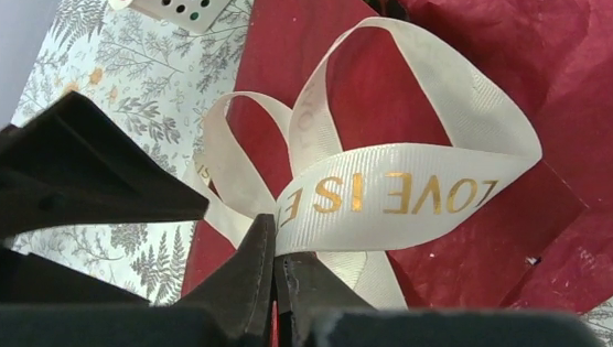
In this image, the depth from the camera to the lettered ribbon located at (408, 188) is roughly 12.0 cm.
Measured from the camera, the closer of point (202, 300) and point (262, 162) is point (202, 300).
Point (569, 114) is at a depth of 19.6 cm.
